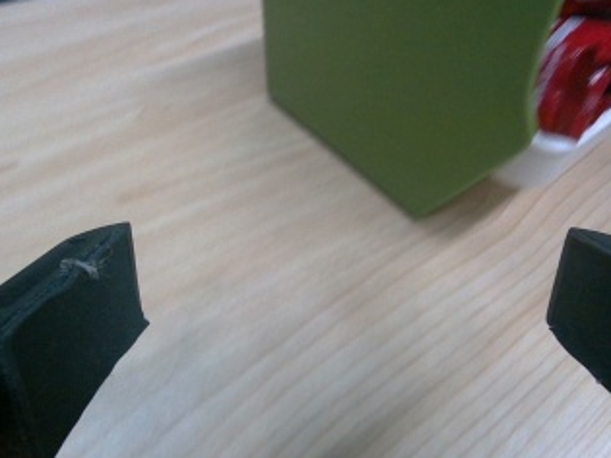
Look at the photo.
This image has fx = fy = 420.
Question: Distance between the surface at (375,90) and the surface at (443,354) please
Answer: The Euclidean distance from the surface at (375,90) to the surface at (443,354) measures 10.6 centimetres.

Question: What's the z-distance of the green box at (402,86) from the camera?
Answer: From the lens, the green box at (402,86) is about 15.9 centimetres away.

Question: Where along the depth axis is the surface at (103,33), counting from the camera?
Answer: The photo places the surface at (103,33) at a depth of 29.6 centimetres.

Question: quick q: the surface at (338,358) farther from cam than the surface at (78,30)? Return a boolean.
Answer: False

Question: What's the distance from my viewpoint to the surface at (185,319)?
Answer: As far as I can tell, the surface at (185,319) is 16.1 centimetres from the camera.

Question: The green box at (402,86) and the surface at (78,30): distance?
Answer: Straight-line distance, the green box at (402,86) to the surface at (78,30): 25.9 centimetres.

Question: Estimate how far from the lens the surface at (375,90) is.
Answer: The estimated depth of the surface at (375,90) from the camera is 17.2 centimetres.

